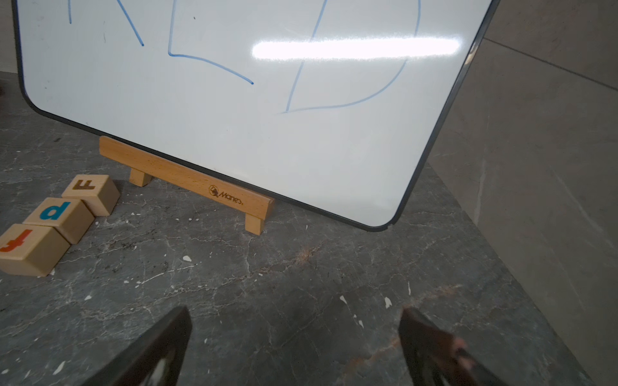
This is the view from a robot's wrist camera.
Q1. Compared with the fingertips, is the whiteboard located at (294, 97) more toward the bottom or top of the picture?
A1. Top.

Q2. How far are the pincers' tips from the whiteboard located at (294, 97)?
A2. 16.6 centimeters.

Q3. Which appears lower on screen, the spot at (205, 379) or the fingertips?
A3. The spot at (205, 379).

